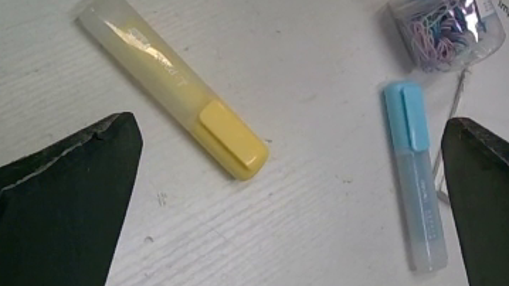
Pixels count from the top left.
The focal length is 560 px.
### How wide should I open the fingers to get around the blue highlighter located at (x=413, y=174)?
Approximately 2.2 cm.

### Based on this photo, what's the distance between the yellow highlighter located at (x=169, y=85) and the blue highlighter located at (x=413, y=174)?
I'd say 16.1 cm.

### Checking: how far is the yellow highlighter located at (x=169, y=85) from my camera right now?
It's roughly 27.4 cm from the lens.

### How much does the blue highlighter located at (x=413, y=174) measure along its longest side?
Probably 11.9 cm.

